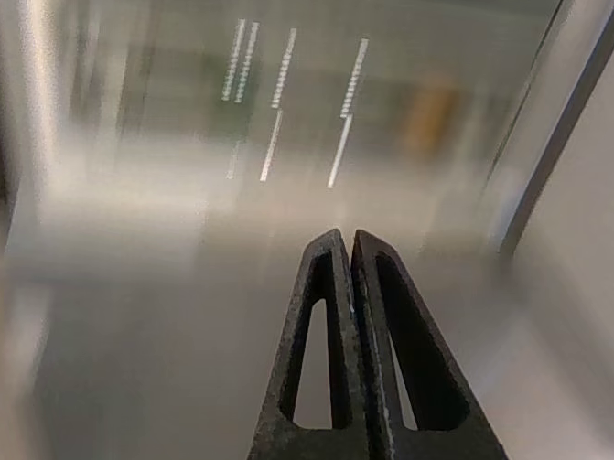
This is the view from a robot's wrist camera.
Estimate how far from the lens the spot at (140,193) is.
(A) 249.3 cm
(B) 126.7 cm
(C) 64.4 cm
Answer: C
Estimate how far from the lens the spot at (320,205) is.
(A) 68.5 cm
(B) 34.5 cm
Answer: A
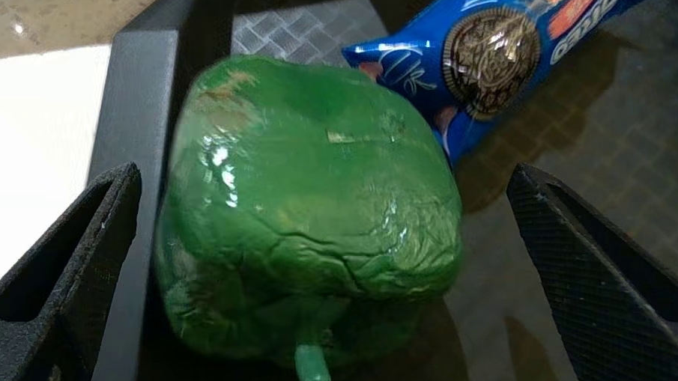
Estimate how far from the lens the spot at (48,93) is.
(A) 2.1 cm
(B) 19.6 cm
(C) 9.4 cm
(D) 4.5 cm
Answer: B
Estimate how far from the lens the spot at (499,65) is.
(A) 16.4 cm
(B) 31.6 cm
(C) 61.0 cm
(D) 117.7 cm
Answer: A
